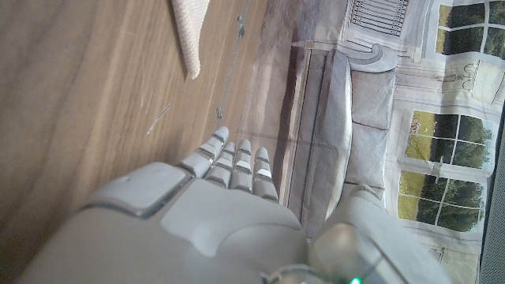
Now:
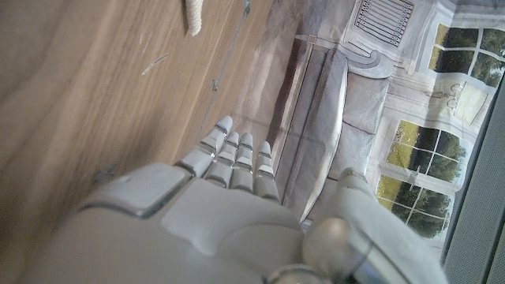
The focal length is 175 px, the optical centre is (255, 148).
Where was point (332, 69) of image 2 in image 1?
[334, 71]
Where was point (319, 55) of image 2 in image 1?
[319, 59]
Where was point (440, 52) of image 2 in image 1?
[446, 33]
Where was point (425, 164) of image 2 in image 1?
[448, 153]
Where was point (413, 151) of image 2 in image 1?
[433, 141]
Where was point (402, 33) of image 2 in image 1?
[402, 21]
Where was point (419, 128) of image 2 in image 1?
[435, 117]
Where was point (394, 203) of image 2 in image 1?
[419, 198]
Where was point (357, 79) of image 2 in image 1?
[361, 76]
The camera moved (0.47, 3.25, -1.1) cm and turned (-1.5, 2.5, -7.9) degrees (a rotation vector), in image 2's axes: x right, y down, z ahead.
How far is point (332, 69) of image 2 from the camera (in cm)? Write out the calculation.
Match in image 1: (334, 71)
Lens distortion: small, but non-square pixels can throw off triangulation
Depth by eye ~ 59.6 cm
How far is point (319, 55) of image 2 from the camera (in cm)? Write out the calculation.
Match in image 1: (319, 59)
Lens distortion: small, but non-square pixels can throw off triangulation
Depth by eye ~ 60.1 cm
